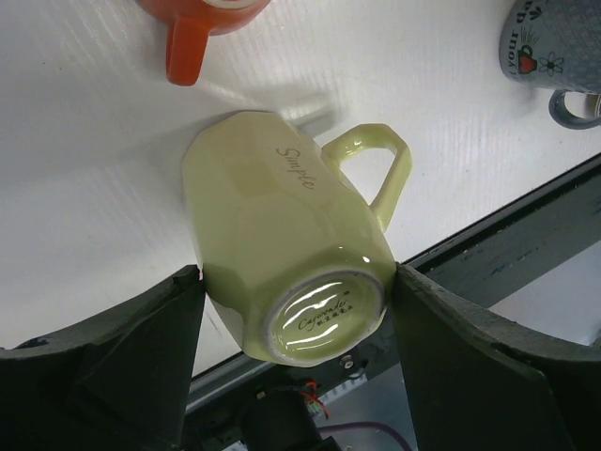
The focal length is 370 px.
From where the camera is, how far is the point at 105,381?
74 mm

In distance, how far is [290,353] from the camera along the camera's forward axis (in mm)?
131

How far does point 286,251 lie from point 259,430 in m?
0.255

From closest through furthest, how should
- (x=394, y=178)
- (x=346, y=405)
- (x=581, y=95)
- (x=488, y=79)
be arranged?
(x=394, y=178) → (x=488, y=79) → (x=581, y=95) → (x=346, y=405)

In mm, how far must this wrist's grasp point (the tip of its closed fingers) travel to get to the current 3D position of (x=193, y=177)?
66

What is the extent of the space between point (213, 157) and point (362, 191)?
0.417ft

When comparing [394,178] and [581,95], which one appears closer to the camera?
[394,178]

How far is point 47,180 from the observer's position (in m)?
0.173

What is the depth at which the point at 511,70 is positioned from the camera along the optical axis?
0.247 meters

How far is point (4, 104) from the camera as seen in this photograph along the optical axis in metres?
0.152

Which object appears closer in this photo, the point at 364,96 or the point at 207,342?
the point at 364,96

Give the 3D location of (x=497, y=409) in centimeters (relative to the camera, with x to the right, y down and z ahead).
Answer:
(3.6, 3.3, 6.8)

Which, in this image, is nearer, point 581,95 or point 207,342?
point 207,342

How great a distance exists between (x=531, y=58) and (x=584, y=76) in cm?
3.2

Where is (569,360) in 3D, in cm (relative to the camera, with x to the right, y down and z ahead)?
(3.6, 1.8, 5.0)

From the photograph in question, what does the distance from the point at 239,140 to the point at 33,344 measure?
0.114m

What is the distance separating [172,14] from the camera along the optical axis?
13.2cm

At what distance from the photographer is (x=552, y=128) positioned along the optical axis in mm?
313

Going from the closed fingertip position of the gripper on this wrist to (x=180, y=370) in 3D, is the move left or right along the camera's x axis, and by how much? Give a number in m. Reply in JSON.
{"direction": "left", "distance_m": 0.038}

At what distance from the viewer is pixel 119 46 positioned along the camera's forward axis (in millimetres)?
157

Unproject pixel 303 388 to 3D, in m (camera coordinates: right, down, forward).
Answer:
(0.001, 0.157, 0.366)

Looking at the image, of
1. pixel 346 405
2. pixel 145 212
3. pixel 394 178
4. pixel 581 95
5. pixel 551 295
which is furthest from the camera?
pixel 551 295

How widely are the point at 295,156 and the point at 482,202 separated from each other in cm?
24.0

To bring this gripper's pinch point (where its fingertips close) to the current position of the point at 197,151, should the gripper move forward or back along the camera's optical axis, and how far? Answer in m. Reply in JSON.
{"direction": "forward", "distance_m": 0.028}

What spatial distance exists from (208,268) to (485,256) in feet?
1.114

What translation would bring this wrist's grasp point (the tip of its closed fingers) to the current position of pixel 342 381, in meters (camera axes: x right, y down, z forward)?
(0.043, 0.143, 0.243)

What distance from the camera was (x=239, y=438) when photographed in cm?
33.2
